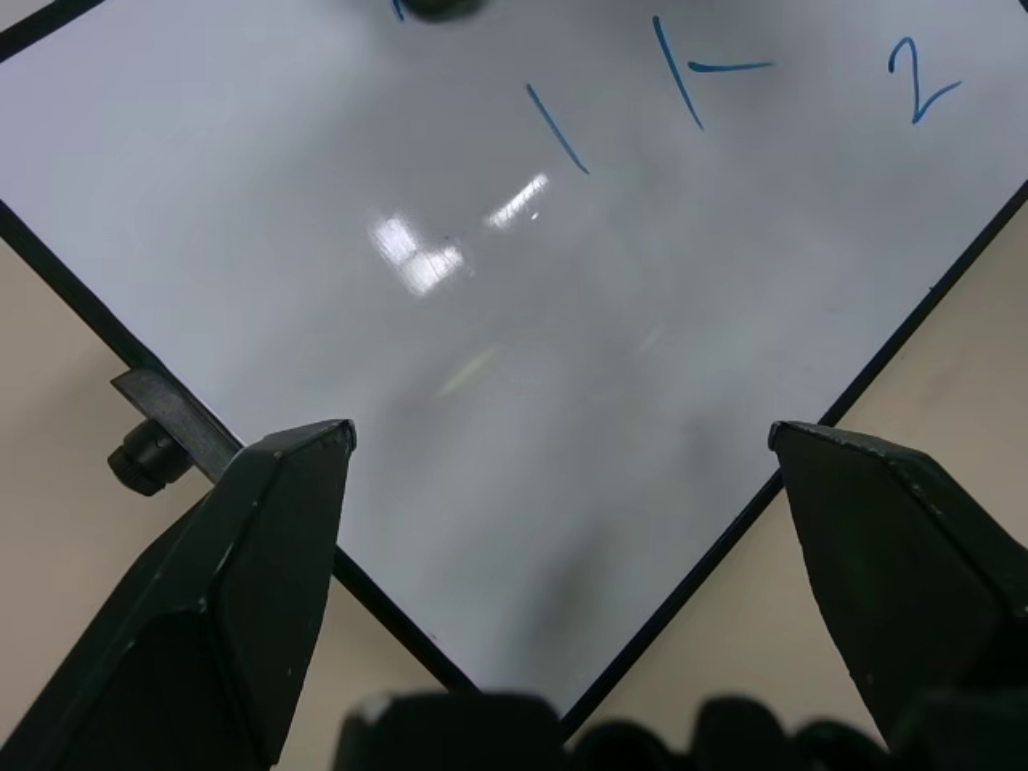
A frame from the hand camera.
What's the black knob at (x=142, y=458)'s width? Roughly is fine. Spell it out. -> fourteen millimetres
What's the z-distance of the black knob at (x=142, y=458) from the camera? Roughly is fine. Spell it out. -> one hundred twenty-four millimetres
